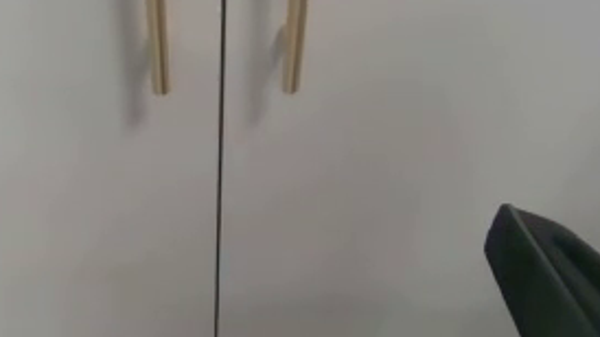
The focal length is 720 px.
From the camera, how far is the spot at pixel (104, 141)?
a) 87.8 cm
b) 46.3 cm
b)
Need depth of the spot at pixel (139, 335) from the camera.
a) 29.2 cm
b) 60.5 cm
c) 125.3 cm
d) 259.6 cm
b)
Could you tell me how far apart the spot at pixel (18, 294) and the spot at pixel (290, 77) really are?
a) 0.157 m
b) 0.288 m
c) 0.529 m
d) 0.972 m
b)
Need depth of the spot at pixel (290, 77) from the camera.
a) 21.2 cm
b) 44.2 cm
b)
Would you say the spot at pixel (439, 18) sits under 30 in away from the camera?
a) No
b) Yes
b)
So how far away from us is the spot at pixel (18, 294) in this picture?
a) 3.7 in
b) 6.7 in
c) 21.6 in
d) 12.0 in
c)
